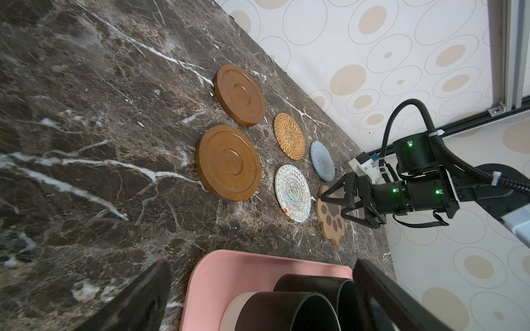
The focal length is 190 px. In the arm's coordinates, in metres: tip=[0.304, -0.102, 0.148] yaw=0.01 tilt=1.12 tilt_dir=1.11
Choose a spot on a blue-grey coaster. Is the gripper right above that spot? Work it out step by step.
Blue-grey coaster: pixel (321, 157)
Going straight down, the gripper lands at: (164, 269)
Error right in the picture ≈ 0.334 m
Error up in the picture ≈ 0.237 m
Picture right, in the arm's axes = (cos(yaw), sin(yaw)) = (cos(0.01), sin(0.01)) = (1.000, 0.010)
Picture up, in the arm's axes = (-sin(yaw), cos(yaw)) = (-0.010, 1.000)
Move = error right × picture right + error up × picture up = 0.334 × (1.000, 0.010) + 0.237 × (-0.010, 1.000) = (0.332, 0.240) m
New position = tip + move = (0.304, -0.102) + (0.332, 0.240) = (0.636, 0.138) m
Distance to move = √(0.332² + 0.240²) = 0.410 m
Lined up (within 0.02 m)? 0.410 ≥ 0.02, so no
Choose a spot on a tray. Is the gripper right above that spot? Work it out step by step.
Tray: pixel (229, 272)
Going straight down, the gripper lands at: (164, 269)
Error right in the picture ≈ 0.075 m
Error up in the picture ≈ -0.005 m
Picture right, in the arm's axes = (cos(yaw), sin(yaw)) = (cos(0.01), sin(0.01)) = (1.000, 0.010)
Picture up, in the arm's axes = (-sin(yaw), cos(yaw)) = (-0.010, 1.000)
Move = error right × picture right + error up × picture up = 0.075 × (1.000, 0.010) + (-0.005) × (-0.010, 1.000) = (0.075, -0.004) m
New position = tip + move = (0.304, -0.102) + (0.075, -0.004) = (0.379, -0.106) m
Distance to move = √(0.075² + (-0.004)²) = 0.075 m
Lined up (within 0.02 m)? 0.075 ≥ 0.02, so no
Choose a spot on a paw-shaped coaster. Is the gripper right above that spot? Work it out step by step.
Paw-shaped coaster: pixel (328, 210)
Going straight down, the gripper lands at: (164, 269)
Error right in the picture ≈ 0.338 m
Error up in the picture ≈ 0.108 m
Picture right, in the arm's axes = (cos(yaw), sin(yaw)) = (cos(0.01), sin(0.01)) = (1.000, 0.010)
Picture up, in the arm's axes = (-sin(yaw), cos(yaw)) = (-0.010, 1.000)
Move = error right × picture right + error up × picture up = 0.338 × (1.000, 0.010) + 0.108 × (-0.010, 1.000) = (0.337, 0.111) m
New position = tip + move = (0.304, -0.102) + (0.337, 0.111) = (0.641, 0.009) m
Distance to move = √(0.337² + 0.111²) = 0.355 m
Lined up (within 0.02 m)? 0.355 ≥ 0.02, so no
